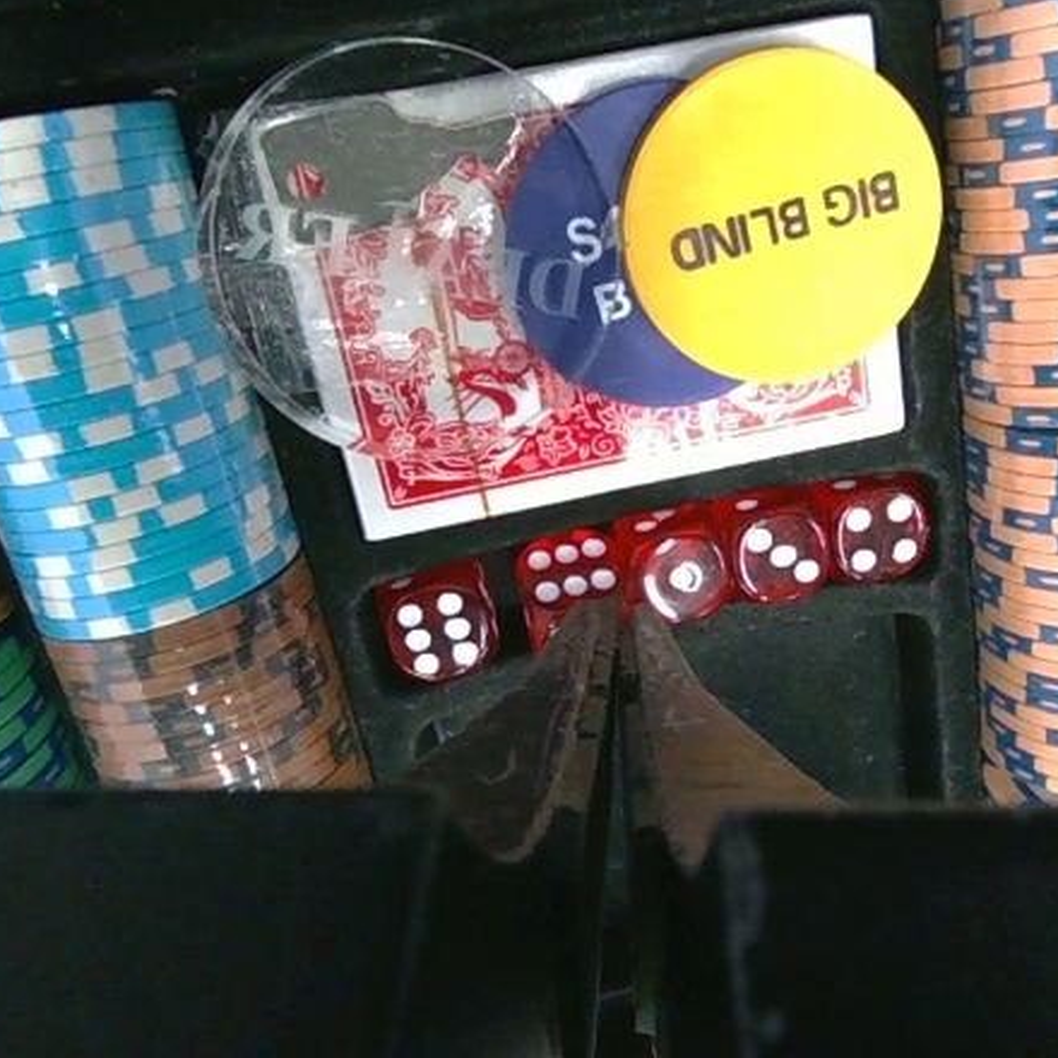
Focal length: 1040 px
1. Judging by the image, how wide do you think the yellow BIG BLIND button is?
0.046 m wide.
